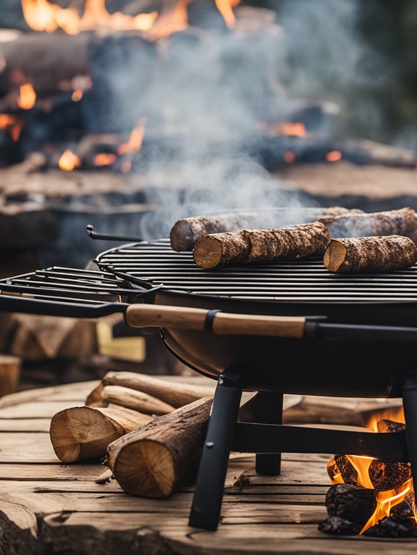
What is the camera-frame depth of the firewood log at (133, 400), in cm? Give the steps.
Edge pixels: (101, 390), (172, 411)
Real size parallel to the image plane ≈ 26.8 cm
Size in pixels = √((172 − 101)² + (411 − 390)²) = 74 px
Focal length ≈ 830 px
Depth = focal length × real size ÷ size in pixels = 830 × 26.8 ÷ 74 = 300.6 cm
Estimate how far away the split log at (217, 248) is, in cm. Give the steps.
Edge pixels: (192, 254), (250, 246)
Real size parallel to the image plane ≈ 17.4 cm
Size in pixels = √((250 − 192)² + (254 − 246)²) = 59 px
Depth = focal length × real size ÷ size in pixels = 830 × 17.4 ÷ 59 = 244.8 cm
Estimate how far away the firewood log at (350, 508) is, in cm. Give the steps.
Edge pixels: (326, 492), (374, 510)
Real size parallel to the image plane ≈ 14.0 cm
Size in pixels = √((374 − 326)² + (510 − 492)²) = 51 px
Depth = focal length × real size ÷ size in pixels = 830 × 14.0 ÷ 51 = 227.8 cm
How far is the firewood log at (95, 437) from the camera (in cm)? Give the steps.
Edge pixels: (49, 437), (152, 419)
Real size parallel to the image plane ≈ 33.3 cm
Size in pixels = √((152 − 49)² + (437 − 419)²) = 105 px
Depth = focal length × real size ÷ size in pixels = 830 × 33.3 ÷ 105 = 263.2 cm
